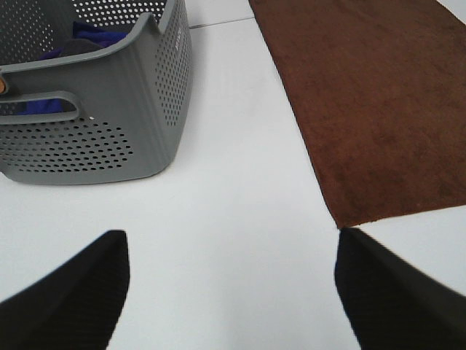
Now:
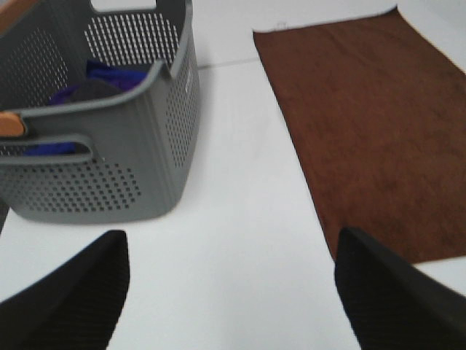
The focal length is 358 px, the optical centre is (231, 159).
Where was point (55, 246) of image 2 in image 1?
[49, 209]
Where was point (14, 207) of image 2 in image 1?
[4, 169]
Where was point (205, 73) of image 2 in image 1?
[198, 32]
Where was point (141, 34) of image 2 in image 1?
out of view
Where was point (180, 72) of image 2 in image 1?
[170, 28]
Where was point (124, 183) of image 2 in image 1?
[115, 142]
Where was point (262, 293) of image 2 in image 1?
[258, 248]
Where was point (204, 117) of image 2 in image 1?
[197, 78]
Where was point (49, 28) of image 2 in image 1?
out of view
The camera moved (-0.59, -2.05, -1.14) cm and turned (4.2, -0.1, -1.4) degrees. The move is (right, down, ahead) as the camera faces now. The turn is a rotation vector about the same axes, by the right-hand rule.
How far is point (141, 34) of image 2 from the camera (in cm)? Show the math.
Same point in image 1: out of view, so can't triangulate
Estimated depth: about 67.4 cm
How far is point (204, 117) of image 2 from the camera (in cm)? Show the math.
Same point in image 1: (197, 78)
Lens distortion: small
With the camera's turn undone = (197, 78) rotated by (-4.2, 0.1, 1.4) degrees = (200, 104)
Parallax in y = 104 - 117 = -13 px
Pixels from centre = 104 - 159 = -55 px
Depth = (focal length * move down - pixels from centre * move ahead) / parallax = (358 * (-2.05) - (-55) * (-1.14)) / (-13) = (-733.9 - 62.7) / (-13) = -796.6 / (-13) = 61.3 cm
